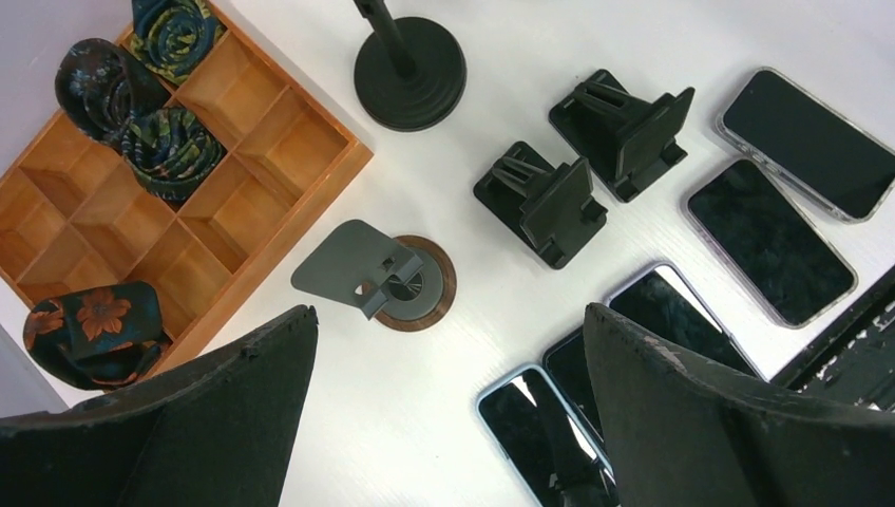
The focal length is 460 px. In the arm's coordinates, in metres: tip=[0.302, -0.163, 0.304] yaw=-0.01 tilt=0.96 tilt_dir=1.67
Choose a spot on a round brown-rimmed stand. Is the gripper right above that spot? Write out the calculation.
Round brown-rimmed stand: at (393, 324)
Where the gripper would land: (499, 295)
Gap right in the picture: about -0.103 m
Gap up in the picture: about -0.028 m
Picture right, in the arm's axes = (cos(yaw), sin(yaw)) = (cos(-0.01), sin(-0.01)) = (1.000, -0.010)
Picture up, in the arm's axes = (-sin(yaw), cos(yaw)) = (0.010, 1.000)
Move = gap right * picture right + gap up * picture up = -0.103 * (1.000, -0.010) + (-0.028) * (0.010, 1.000) = (-0.103, -0.027) m
New position = tip + move = (0.302, -0.163) + (-0.103, -0.027) = (0.199, -0.190) m
Distance to move = sqrt((-0.103)^2 + (-0.027)^2) = 0.106 m
Lined up (within 0.02 m)? 0.106 >= 0.02, so no
